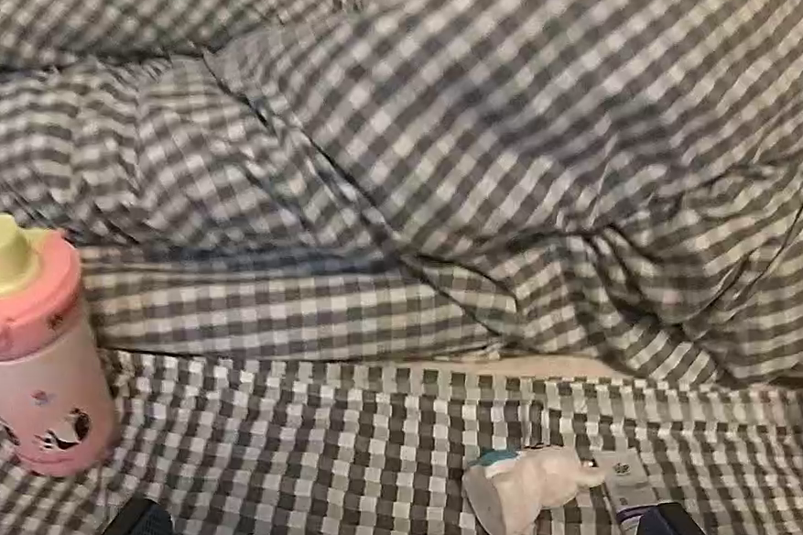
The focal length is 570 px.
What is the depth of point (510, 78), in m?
0.28
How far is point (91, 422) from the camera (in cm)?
30.3
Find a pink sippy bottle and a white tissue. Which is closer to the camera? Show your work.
Pink sippy bottle: at (15, 310), depth: about 22.9 cm
White tissue: at (514, 487), depth: about 27.1 cm
Depths: 22.9 < 27.1
Closer to the camera: pink sippy bottle
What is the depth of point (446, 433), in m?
0.35
